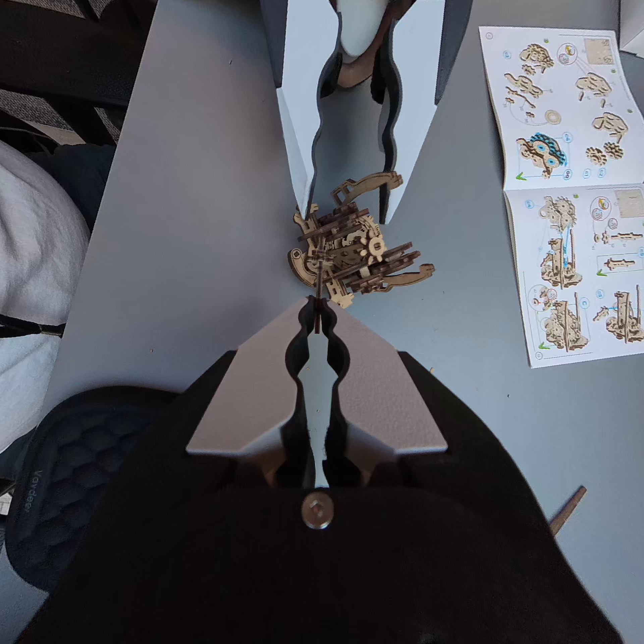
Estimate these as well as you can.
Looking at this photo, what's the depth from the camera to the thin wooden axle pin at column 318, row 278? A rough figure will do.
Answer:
6 inches
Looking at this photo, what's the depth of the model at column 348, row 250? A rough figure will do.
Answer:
6 inches
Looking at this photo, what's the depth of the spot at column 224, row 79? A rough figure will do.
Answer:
8 inches
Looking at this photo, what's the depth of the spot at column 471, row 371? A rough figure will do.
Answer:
9 inches
